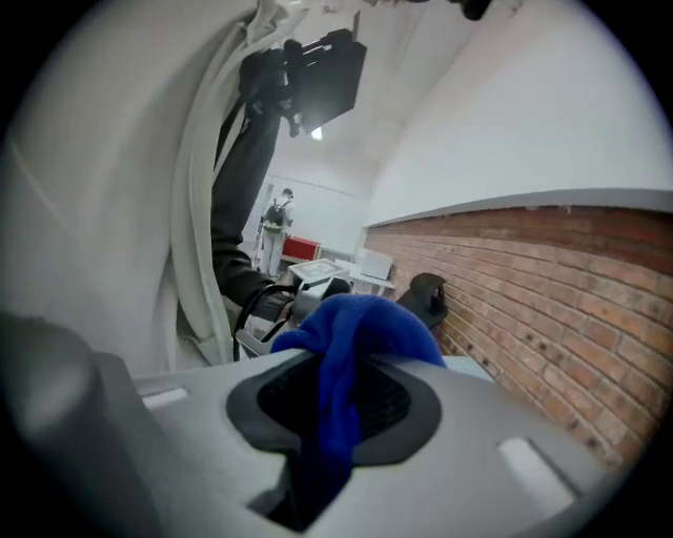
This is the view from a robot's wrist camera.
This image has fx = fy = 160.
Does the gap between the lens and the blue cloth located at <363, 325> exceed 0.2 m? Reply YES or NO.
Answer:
NO.
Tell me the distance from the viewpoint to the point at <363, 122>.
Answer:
2.33 m.
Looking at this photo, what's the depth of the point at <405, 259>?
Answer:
1.46 m.
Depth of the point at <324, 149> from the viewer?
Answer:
3.27 m.
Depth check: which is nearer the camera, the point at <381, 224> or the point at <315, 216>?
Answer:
The point at <381, 224>.
